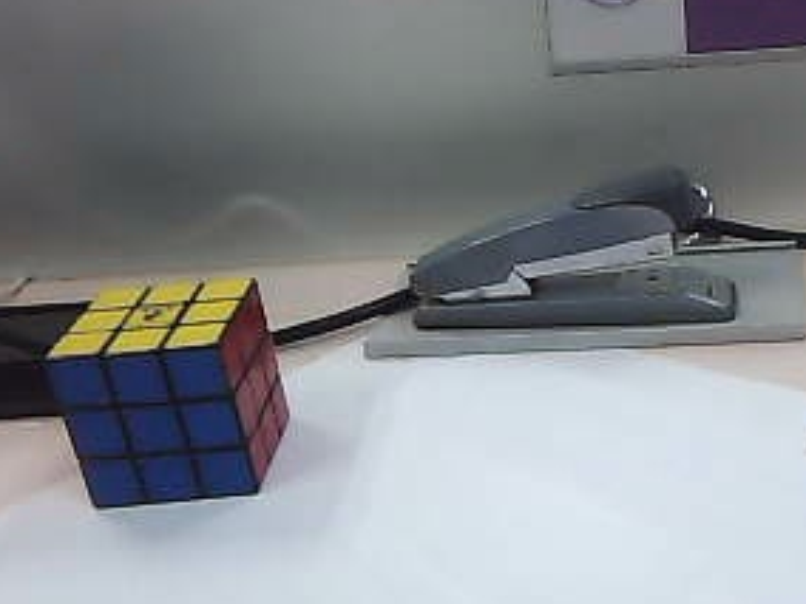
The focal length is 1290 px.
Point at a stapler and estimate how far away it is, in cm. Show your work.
Location: (591, 259)
Edge pixels: (569, 201), (575, 325)
Size in the image = sqrt((575 - 569)**2 + (325 - 201)**2) = 124 px
Actual size ~ 5.0 cm
Depth = focal length * actual size / size in the image = 1290 * 5.0 / 124 = 52.0 cm
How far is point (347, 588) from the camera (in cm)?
38.9
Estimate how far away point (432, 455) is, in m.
0.456
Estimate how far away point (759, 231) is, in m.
0.598
